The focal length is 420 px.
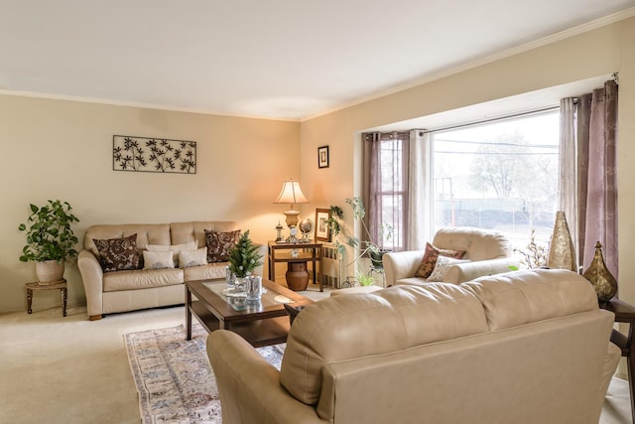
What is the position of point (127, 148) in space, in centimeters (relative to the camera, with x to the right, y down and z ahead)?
(-240, -80, 532)

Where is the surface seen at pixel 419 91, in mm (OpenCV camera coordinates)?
(1060, -1251, 4395)

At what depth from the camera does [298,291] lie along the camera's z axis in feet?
18.5

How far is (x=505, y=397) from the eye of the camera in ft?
4.44

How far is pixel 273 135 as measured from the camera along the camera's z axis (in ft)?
20.8

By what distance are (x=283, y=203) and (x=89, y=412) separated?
3.81 meters

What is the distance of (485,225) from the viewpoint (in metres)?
4.52

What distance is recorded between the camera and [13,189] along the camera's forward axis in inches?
186

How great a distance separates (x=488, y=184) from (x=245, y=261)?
2747 mm

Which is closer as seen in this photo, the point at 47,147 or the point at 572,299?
the point at 572,299

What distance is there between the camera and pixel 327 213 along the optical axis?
589 centimetres

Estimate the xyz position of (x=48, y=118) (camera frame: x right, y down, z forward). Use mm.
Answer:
(-3121, -1081, 4887)

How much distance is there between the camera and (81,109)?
5.06m

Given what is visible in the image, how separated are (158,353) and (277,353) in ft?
3.11

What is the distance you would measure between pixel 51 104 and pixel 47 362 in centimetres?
312

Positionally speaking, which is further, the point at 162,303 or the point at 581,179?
the point at 162,303

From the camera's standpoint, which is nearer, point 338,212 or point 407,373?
point 407,373

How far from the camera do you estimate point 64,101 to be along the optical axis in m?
4.97

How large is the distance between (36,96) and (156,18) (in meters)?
2.92

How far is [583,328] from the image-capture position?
1.47 m

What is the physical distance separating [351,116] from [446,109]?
158 cm

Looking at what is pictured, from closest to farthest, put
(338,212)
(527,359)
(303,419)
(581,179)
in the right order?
(303,419) → (527,359) → (581,179) → (338,212)

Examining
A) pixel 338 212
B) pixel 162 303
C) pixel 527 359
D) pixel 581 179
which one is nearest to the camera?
pixel 527 359
